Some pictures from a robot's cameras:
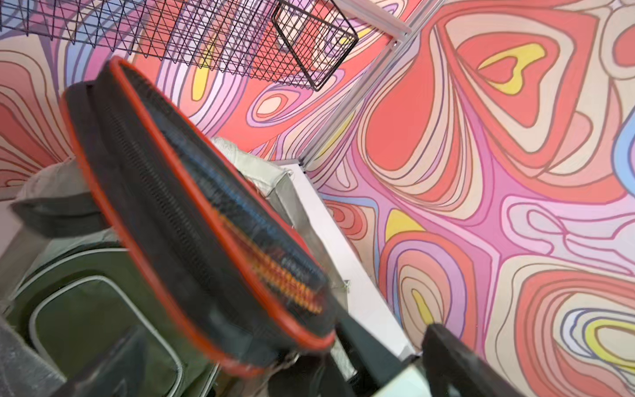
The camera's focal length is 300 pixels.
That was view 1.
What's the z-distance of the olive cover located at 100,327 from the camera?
27.3 cm
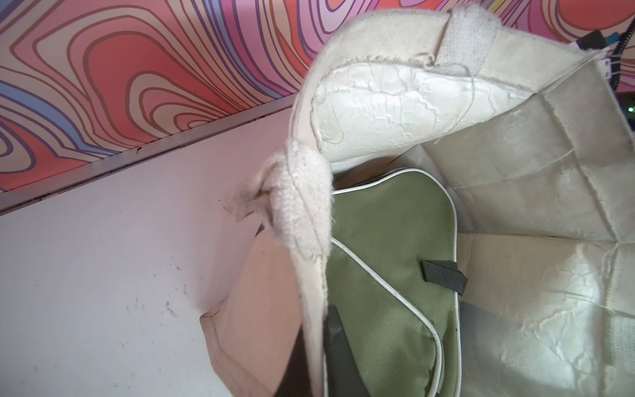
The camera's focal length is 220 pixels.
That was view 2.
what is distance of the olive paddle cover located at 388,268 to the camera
20.7 cm
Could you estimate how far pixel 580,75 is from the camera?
14.9 cm
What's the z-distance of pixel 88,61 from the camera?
24.1 cm
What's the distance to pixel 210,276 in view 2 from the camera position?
32.4 cm
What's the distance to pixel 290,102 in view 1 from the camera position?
73.5 cm
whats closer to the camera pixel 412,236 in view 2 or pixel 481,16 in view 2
Pixel 481,16 in view 2
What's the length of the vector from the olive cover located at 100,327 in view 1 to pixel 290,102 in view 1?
59.5 cm
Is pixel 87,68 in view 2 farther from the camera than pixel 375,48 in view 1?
No
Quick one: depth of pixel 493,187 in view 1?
69.2 cm
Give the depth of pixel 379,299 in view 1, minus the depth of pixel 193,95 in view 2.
45.8 cm
